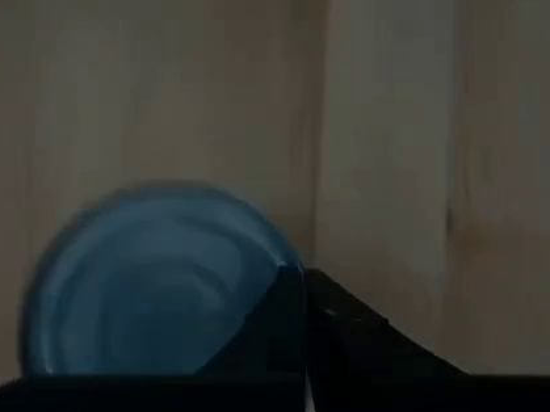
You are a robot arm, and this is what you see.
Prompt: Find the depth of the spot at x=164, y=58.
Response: around 155mm

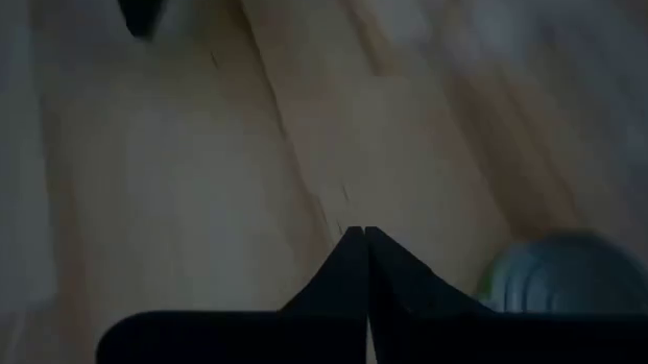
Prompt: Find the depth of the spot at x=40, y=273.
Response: around 179mm

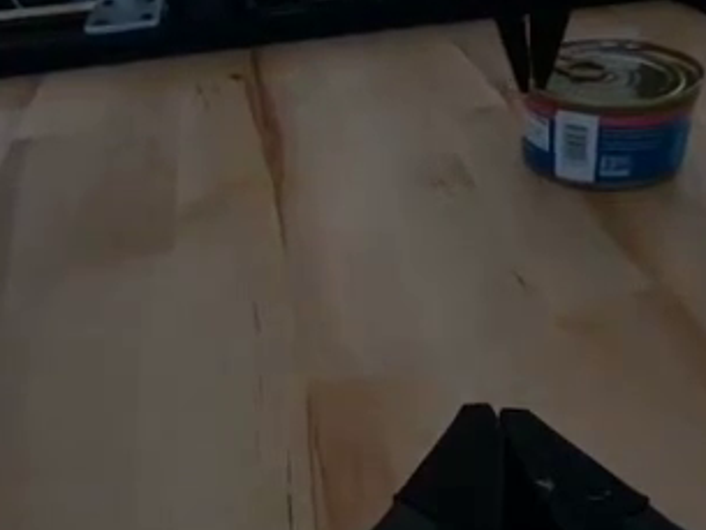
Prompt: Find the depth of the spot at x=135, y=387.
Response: around 253mm

